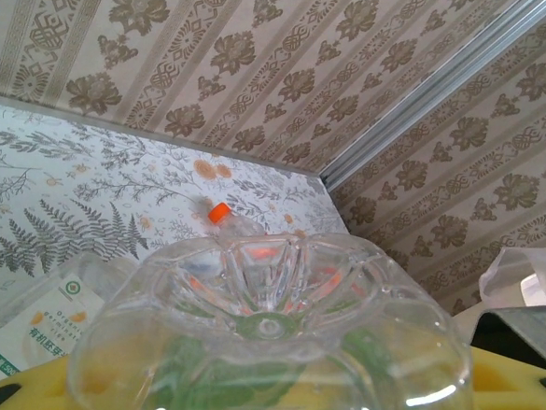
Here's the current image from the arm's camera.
In this image, the spot at pixel (218,144) is behind the spot at pixel (77,186) by roughly 0.26 m.
Taking the spot at pixel (230,218) as the reference, the spot at pixel (161,132) is farther away by 0.09 m.
In the comparison between the spot at pixel (192,41) and the spot at pixel (544,99), the closer to the camera is the spot at pixel (192,41).
